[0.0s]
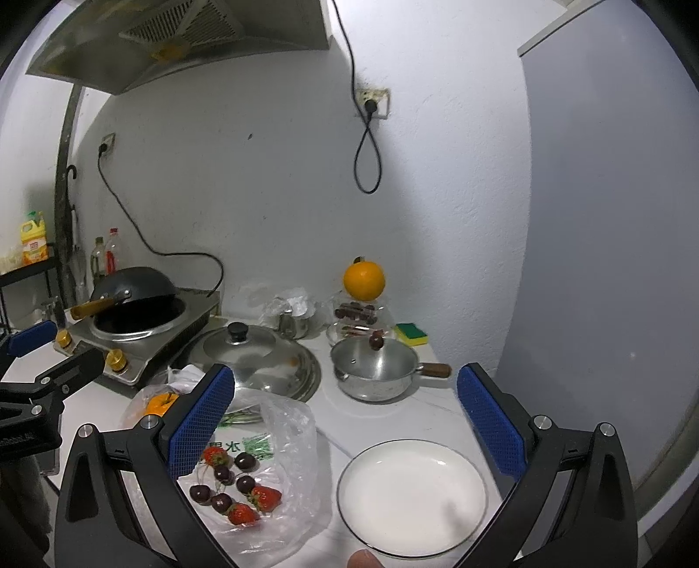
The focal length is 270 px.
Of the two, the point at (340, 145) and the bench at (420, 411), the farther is the point at (340, 145).
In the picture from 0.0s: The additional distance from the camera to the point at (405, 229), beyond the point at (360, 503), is 18.0 in.
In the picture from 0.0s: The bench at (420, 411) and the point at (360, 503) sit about 8.9 in from each other.
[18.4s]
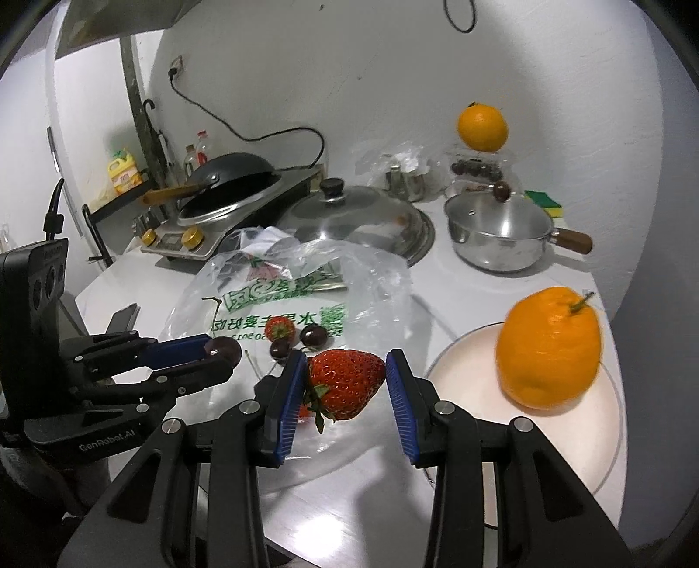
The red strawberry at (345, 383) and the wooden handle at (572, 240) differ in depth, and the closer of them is the red strawberry.
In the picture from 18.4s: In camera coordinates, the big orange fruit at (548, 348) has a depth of 5.3 in.
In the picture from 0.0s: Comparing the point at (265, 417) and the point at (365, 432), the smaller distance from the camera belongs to the point at (265, 417).
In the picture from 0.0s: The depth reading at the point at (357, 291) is 23.3 in.
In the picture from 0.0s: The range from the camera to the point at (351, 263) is 28.9 in.
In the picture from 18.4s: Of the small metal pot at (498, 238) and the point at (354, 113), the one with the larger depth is the point at (354, 113).
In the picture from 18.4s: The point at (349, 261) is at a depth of 10.2 in.
